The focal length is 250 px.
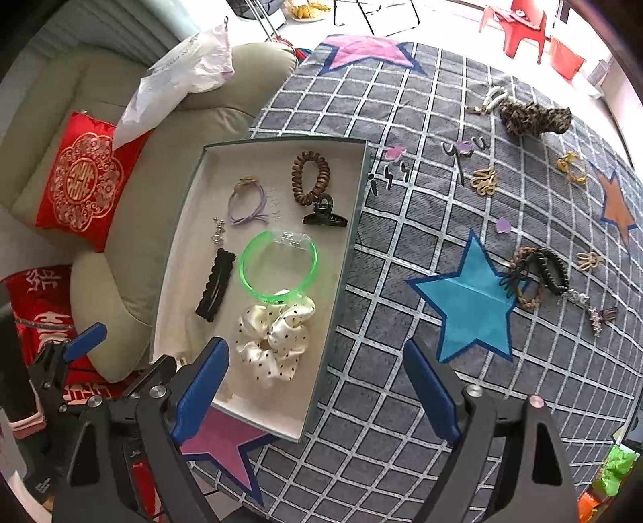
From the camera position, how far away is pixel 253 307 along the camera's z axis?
8.84 inches

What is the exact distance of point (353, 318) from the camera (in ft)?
0.74

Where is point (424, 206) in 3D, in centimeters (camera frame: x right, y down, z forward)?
(10.7, -6.7, 21.9)

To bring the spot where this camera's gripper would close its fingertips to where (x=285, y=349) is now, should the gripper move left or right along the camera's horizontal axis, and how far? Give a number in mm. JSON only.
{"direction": "left", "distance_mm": 26}

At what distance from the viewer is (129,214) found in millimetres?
494

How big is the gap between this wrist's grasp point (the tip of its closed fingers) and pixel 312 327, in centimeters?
9.9

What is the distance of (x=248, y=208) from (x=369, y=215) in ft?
0.44

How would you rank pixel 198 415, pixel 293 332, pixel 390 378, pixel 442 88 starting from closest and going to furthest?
1. pixel 198 415
2. pixel 293 332
3. pixel 390 378
4. pixel 442 88

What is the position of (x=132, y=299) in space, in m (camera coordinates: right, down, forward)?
(-0.419, 0.057, 0.456)

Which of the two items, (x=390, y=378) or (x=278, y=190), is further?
(x=278, y=190)

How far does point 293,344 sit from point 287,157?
20.0cm

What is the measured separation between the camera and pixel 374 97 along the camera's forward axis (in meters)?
0.25

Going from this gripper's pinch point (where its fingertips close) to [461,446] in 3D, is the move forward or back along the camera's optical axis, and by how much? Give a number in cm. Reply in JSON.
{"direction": "back", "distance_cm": 8.2}

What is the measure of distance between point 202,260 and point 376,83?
330 mm

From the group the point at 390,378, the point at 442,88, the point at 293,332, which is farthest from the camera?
the point at 442,88

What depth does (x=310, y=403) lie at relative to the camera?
0.19 m

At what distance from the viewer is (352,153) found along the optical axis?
0.745 ft

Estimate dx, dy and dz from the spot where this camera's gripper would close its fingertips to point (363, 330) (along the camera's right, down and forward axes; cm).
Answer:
(4.4, 1.4, 9.0)

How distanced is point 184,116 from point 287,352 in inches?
24.56

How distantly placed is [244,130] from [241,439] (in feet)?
1.81

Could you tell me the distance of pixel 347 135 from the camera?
252 mm

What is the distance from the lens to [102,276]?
0.50m

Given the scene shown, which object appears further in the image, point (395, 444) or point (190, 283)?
point (190, 283)

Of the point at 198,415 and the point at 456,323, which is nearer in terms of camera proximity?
the point at 198,415

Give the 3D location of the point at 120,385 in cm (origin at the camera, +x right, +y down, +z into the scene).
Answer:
(-51.6, 29.4, 45.7)

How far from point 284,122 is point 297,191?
123 mm

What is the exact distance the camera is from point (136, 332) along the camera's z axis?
0.46 meters
